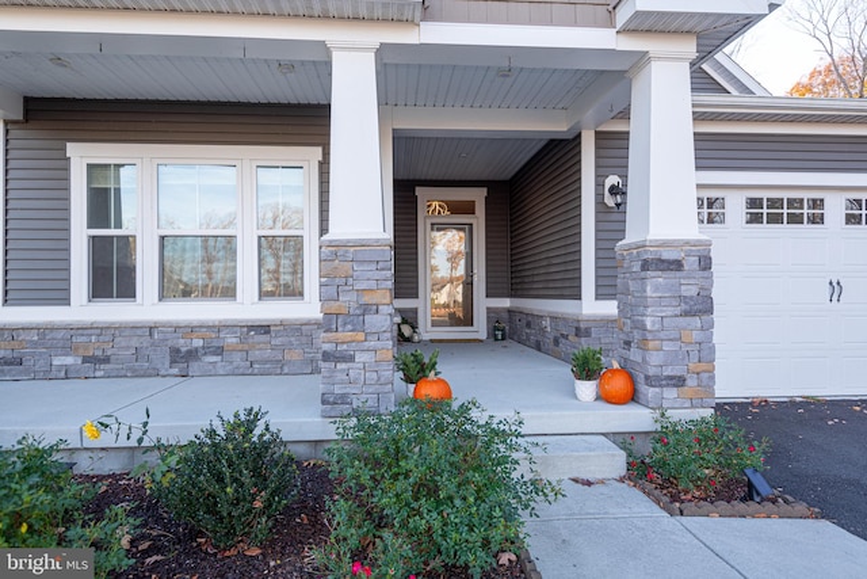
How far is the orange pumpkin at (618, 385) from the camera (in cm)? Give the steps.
Edges: (614, 360), (614, 404)
Real size ≈ 30.4 cm
Size in the image = 404 - 360 = 44 px
Focal length ≈ 490 px
Depth = focal length * real size / size in the image = 490 * 30.4 / 44 = 338.5 cm
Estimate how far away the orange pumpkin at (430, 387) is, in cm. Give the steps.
Edges: (413, 389), (452, 390)
Real size ≈ 25.6 cm
Size in the image = sqrt((452 - 413)^2 + (390 - 389)^2) = 39 px
Depth = focal length * real size / size in the image = 490 * 25.6 / 39 = 321.6 cm
